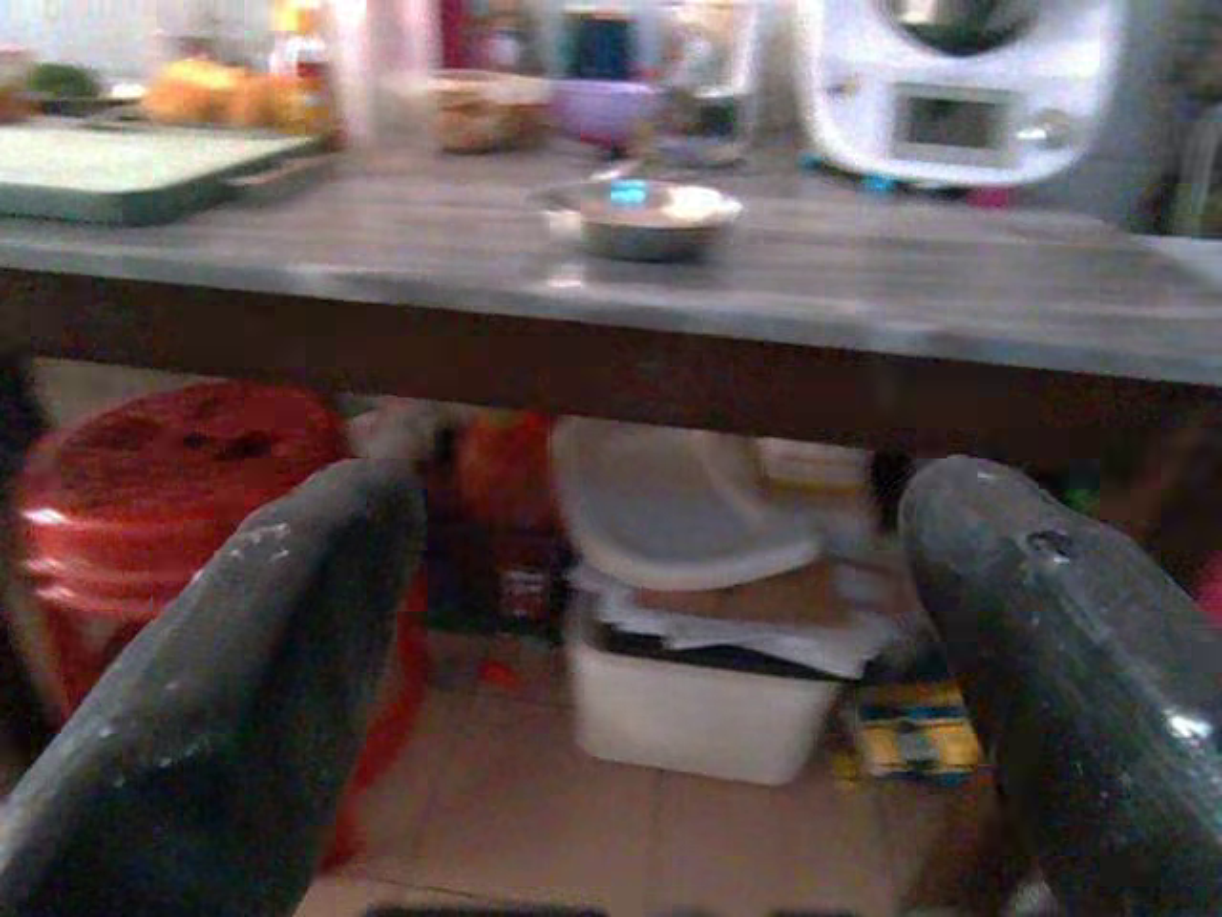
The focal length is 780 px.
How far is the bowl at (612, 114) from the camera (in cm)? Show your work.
True size ~ 11.1 cm
Edges: (554, 114), (655, 114)
Size in the image = 655 - 554 = 101 px
Distance from the camera = focal length * true size / size in the image = 780 * 11.1 / 101 = 85.7 cm
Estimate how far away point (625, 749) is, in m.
0.979
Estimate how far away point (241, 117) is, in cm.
72.8
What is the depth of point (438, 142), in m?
0.780
